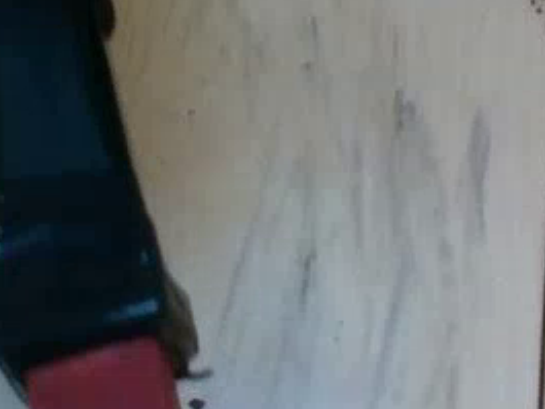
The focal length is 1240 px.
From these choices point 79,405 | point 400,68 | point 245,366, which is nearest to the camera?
point 79,405

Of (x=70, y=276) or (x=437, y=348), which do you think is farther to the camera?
(x=437, y=348)

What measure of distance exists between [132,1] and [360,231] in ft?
0.33

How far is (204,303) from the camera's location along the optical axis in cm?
32.9

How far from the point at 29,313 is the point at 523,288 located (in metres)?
0.20

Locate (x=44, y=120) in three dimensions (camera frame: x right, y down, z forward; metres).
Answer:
(-0.031, -0.012, 0.172)

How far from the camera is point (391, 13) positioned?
0.37m

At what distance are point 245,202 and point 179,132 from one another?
0.095 feet

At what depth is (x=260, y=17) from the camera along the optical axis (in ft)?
1.21

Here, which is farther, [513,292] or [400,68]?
[400,68]

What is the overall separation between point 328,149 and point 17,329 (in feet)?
0.67

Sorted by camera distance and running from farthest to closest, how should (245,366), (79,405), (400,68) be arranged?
1. (400,68)
2. (245,366)
3. (79,405)

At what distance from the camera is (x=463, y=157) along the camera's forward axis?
0.35m

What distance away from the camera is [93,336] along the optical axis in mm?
154

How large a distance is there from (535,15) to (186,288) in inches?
5.16

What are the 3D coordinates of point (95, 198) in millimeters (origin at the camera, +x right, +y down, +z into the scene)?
(-23, -1, 164)

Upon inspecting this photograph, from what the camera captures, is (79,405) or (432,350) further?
(432,350)

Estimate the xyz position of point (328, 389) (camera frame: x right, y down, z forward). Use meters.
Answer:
(0.014, 0.048, 0.317)

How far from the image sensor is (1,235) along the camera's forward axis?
0.529ft

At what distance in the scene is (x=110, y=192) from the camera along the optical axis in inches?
6.47

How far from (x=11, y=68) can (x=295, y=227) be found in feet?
0.55

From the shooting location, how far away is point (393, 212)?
0.34 m

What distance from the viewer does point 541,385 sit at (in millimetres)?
318
